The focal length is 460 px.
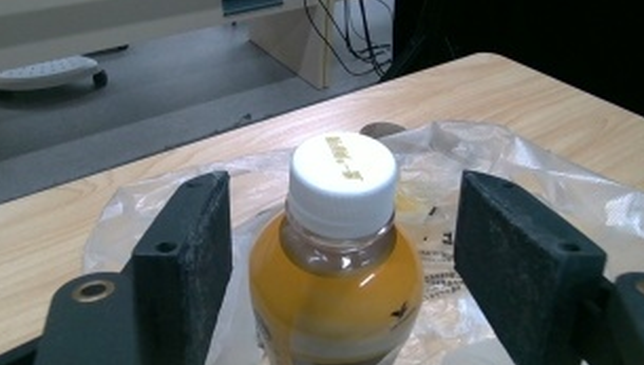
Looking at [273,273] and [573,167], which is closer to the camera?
[273,273]

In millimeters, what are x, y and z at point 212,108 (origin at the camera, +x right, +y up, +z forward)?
(-390, 262, 1603)

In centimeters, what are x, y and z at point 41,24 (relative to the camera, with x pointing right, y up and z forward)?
(-70.7, 39.9, 110.5)

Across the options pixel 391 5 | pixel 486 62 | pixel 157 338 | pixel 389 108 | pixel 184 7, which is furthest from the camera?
pixel 391 5

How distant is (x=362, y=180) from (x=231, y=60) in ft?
6.227

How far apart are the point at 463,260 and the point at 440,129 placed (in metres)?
0.191

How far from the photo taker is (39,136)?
4.701ft

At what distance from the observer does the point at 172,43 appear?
6.627 ft

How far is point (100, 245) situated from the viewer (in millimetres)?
189

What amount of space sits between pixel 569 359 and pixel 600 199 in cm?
22.6

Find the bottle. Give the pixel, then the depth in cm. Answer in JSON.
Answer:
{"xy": [334, 285], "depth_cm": 13.1}

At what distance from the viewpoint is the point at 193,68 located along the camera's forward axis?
1835mm

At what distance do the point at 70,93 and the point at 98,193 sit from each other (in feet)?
5.005

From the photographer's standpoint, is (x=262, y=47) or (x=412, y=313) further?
(x=262, y=47)

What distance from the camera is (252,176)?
25.7cm

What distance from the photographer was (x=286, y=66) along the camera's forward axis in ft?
6.156

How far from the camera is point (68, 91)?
5.440 ft

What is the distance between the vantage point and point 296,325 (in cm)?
13.4
